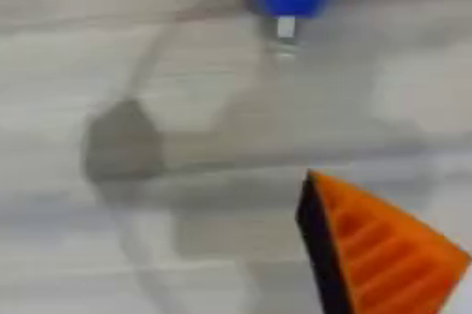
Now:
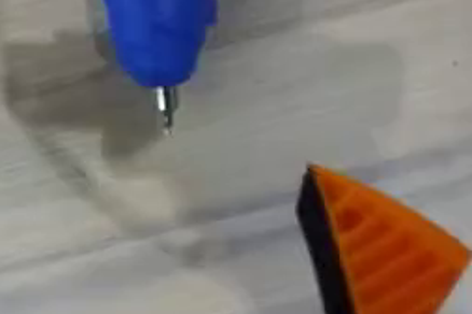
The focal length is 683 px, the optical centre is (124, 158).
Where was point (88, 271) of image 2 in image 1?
[187, 190]
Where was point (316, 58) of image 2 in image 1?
[425, 30]
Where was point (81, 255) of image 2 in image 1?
[184, 173]
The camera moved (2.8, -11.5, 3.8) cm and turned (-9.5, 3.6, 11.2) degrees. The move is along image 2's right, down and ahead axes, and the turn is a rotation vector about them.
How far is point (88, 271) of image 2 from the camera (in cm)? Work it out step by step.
In image 1: (187, 190)
Lens distortion: small
Corrected for the turn = (187, 190) rotated by (9.5, -3.6, -11.2) degrees = (138, 68)
Parallax in y = 68 - 271 = -203 px
Pixels from centre = 68 - 158 = -90 px
Depth = (focal length × move down - pixels from centre × move ahead) / parallax = (683 × (-11.5) - (-90) × 3.8) / (-203) = (-7854.5 - (-342)) / (-203) = -7512.5 / (-203) = 37.0 cm
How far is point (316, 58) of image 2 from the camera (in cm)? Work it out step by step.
In image 1: (425, 30)
Lens distortion: small
Corrected for the turn = (425, 30) rotated by (9.5, -3.6, -11.2) degrees = (347, -141)
Parallax in y = -141 - 58 = -199 px
Pixels from centre = -141 - 158 = -299 px
Depth = (focal length × move down - pixels from centre × move ahead) / parallax = (683 × (-11.5) - (-299) × 3.8) / (-199) = (-7854.5 - (-1136.2)) / (-199) = -6718.3 / (-199) = 33.8 cm
